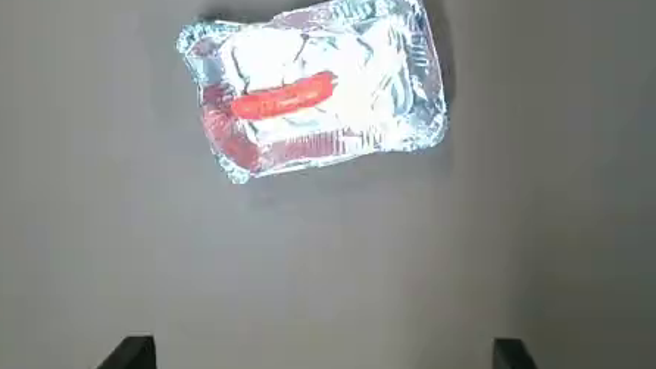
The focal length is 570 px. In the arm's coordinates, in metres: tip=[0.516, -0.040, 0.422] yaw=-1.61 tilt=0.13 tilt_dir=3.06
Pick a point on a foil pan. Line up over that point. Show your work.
Foil pan: pixel (334, 81)
Going straight down, the gripper lands at: (359, 105)
Error right in the picture ~ -0.024 m
Error up in the picture ~ 0.023 m
Picture right, in the arm's axes = (cos(yaw), sin(yaw)) = (cos(-1.61), sin(-1.61)) = (-0.039, -0.999)
Picture up, in the arm's axes = (-sin(yaw), cos(yaw)) = (0.999, -0.039)
Move = error right * picture right + error up * picture up = -0.024 * (-0.039, -0.999) + 0.023 * (0.999, -0.039) = (0.024, 0.023) m
Target = tip + move = (0.516, -0.040) + (0.024, 0.023) = (0.540, -0.017) m
Distance to move = sqrt(0.024**2 + 0.023**2) = 0.033 m
Lined up to begin with (within 0.02 m)? 0.033 >= 0.02, so no
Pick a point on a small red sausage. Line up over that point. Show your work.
Small red sausage: pixel (265, 103)
Going straight down, the gripper lands at: (359, 105)
Error right in the picture ~ -0.091 m
Error up in the picture ~ 0.002 m
Picture right, in the arm's axes = (cos(yaw), sin(yaw)) = (cos(-1.61), sin(-1.61)) = (-0.039, -0.999)
Picture up, in the arm's axes = (-sin(yaw), cos(yaw)) = (0.999, -0.039)
Move = error right * picture right + error up * picture up = -0.091 * (-0.039, -0.999) + 0.002 * (0.999, -0.039) = (0.006, 0.091) m
Target = tip + move = (0.516, -0.040) + (0.006, 0.091) = (0.522, 0.051) m
Distance to move = sqrt(0.006**2 + 0.091**2) = 0.091 m
Lined up to begin with (within 0.02 m)? 0.091 >= 0.02, so no
